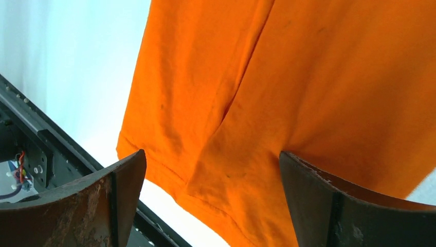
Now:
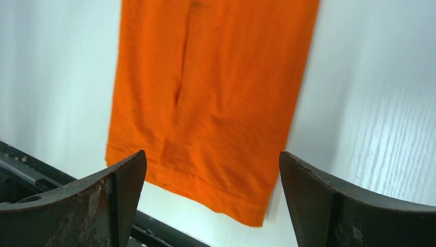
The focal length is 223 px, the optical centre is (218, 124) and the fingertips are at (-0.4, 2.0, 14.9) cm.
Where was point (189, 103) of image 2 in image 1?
[242, 128]
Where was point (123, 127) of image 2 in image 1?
[143, 120]
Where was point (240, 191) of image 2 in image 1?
out of view
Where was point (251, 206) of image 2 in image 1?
out of view
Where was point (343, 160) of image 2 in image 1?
out of view
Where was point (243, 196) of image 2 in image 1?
out of view
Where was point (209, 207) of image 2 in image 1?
out of view
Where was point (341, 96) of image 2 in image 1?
out of view
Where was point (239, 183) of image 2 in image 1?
out of view
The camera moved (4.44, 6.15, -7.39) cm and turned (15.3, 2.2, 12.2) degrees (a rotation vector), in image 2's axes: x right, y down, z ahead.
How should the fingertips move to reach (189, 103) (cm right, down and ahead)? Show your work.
In image 1: (242, 128)
Lens distortion: small
Corrected for the turn = (242, 128) rotated by (-15.3, -2.2, -12.2) degrees = (241, 184)
Disparity in y = 184 - 103 = 81 px
Pixels from centre = 184 - 124 = 60 px
Depth = (focal length * move down - pixels from centre * move ahead) / disparity = (223 * 6.15 - 60 * (-7.39)) / 81 = (1371.45 - (-443.4)) / 81 = 1814.85 / 81 = 22.4 cm
Right of the camera = (x - centre x) * depth / focal length = (189 - 218) * 22.4 / 223 = -2.9 cm
Down from the camera = (y - centre y) * depth / focal length = (103 - 124) * 22.4 / 223 = -2.1 cm
From the fingertips = (right, down, depth) - fingertips = (-2.9, -2.1, 22.4) - (-0.4, 2.0, 14.9) = (-2.5, -4.1, 7.5) cm
Is that point where the fingertips would close? no
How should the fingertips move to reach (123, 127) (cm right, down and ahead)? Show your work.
In image 1: (143, 120)
Lens distortion: small
Corrected for the turn = (143, 120) rotated by (-15.3, -2.2, -12.2) degrees = (137, 199)
Disparity in y = 199 - 127 = 72 px
Pixels from centre = 199 - 124 = 75 px
Depth = (focal length * move down - pixels from centre * move ahead) / disparity = (223 * 6.15 - 75 * (-7.39)) / 72 = (1371.45 - (-554.25)) / 72 = 1925.7 / 72 = 26.7 cm
Right of the camera = (x - centre x) * depth / focal length = (123 - 218) * 26.7 / 223 = -11.4 cm
Down from the camera = (y - centre y) * depth / focal length = (127 - 124) * 26.7 / 223 = 0.4 cm
From the fingertips = (right, down, depth) - fingertips = (-11.4, 0.4, 26.7) - (-0.4, 2.0, 14.9) = (-11.0, -1.6, 11.8) cm
Is that point where the fingertips would close? no
